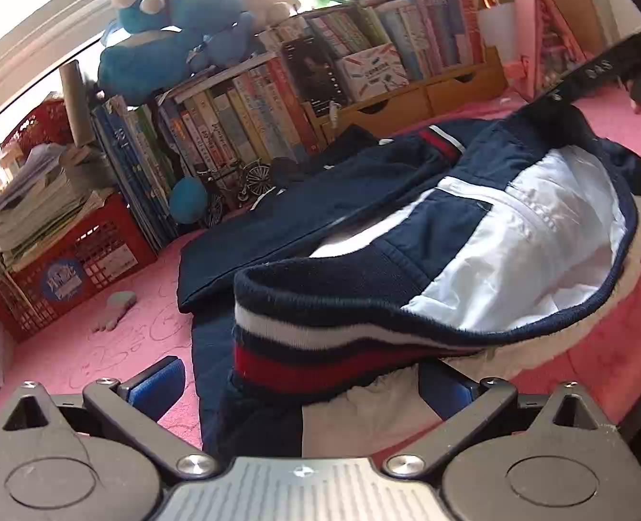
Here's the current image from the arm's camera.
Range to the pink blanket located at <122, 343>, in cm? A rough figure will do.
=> 36cm
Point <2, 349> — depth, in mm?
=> 454mm
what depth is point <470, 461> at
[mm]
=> 57mm
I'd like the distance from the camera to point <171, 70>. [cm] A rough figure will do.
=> 51cm
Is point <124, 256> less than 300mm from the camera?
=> nope
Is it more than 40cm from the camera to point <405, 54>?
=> yep
